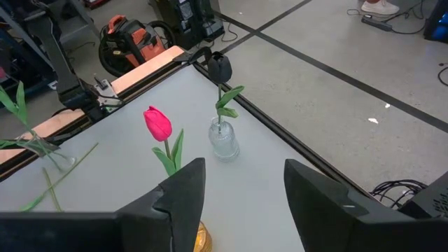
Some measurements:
The lateral shift required before the jaws line up with the narrower leaf at (225, 111) is 1.1 cm left.
The side of the gripper that the red tulip at (157, 122) is on is the left.
